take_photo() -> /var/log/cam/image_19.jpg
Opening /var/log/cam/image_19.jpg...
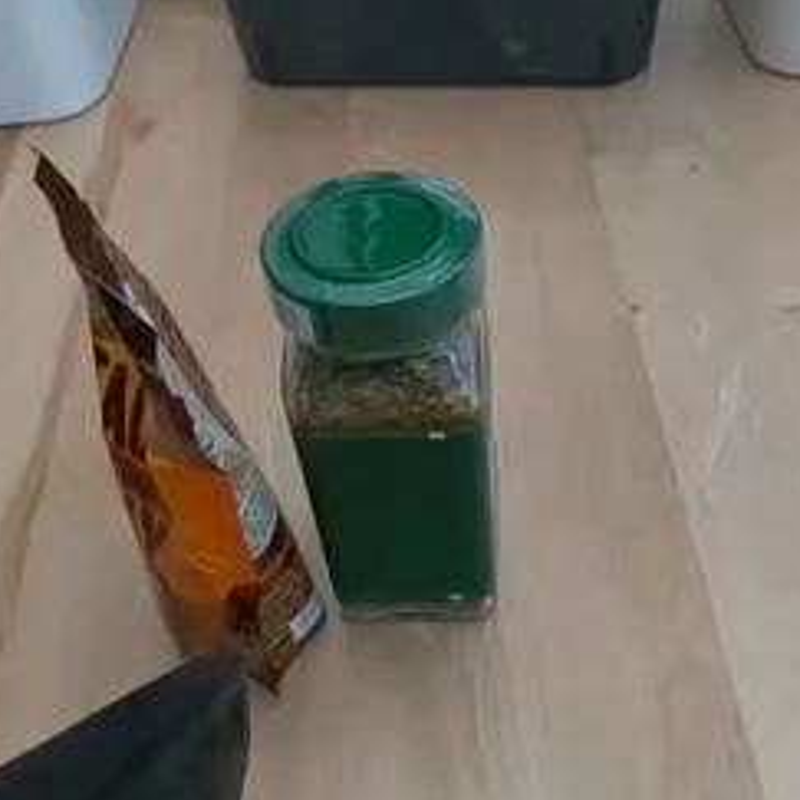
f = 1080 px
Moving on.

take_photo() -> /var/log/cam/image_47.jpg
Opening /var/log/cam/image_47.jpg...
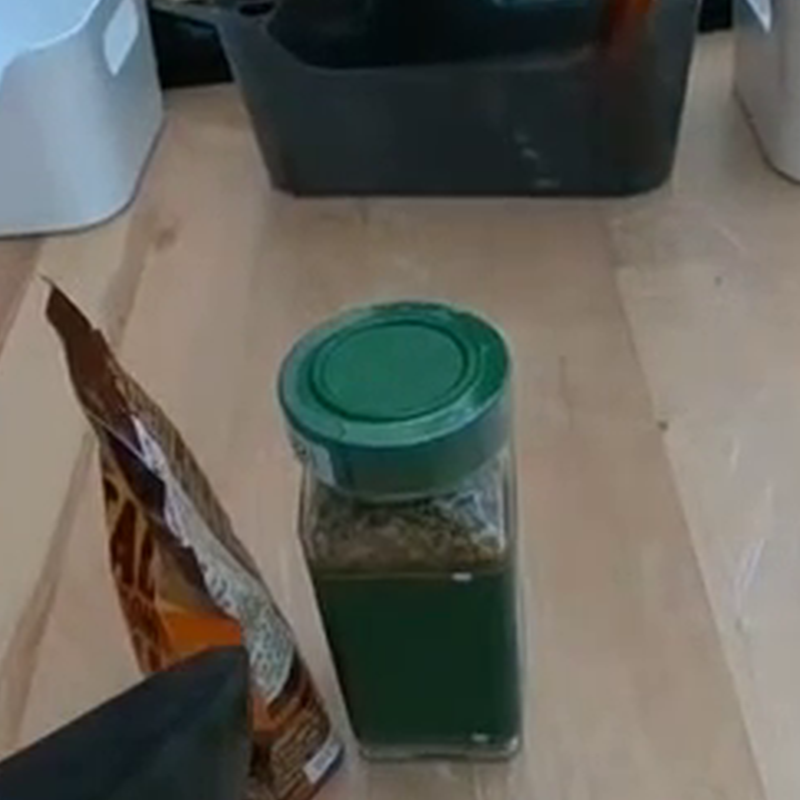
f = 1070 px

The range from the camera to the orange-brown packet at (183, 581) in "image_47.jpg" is 189 millimeters.
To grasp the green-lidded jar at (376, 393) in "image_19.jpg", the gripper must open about 43 millimeters.
